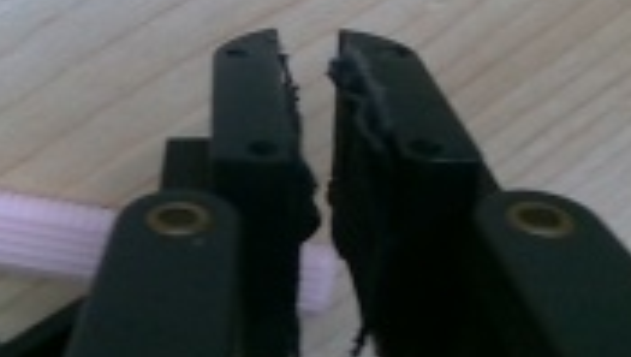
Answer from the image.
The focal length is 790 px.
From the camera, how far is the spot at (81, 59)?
about 5.1 in
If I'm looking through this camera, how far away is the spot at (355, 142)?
about 3.5 in
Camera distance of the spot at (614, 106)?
about 6.3 in
